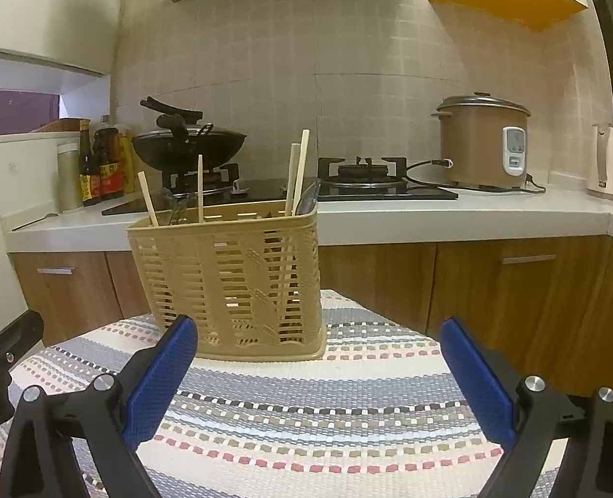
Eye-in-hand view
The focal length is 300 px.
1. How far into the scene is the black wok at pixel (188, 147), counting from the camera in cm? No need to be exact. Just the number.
61
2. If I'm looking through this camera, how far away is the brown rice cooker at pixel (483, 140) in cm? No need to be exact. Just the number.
62
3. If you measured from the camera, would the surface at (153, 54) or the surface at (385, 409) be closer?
surface at (385, 409)
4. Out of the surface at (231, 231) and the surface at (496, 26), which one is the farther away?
surface at (496, 26)
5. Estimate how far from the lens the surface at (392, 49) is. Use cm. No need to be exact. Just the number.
85
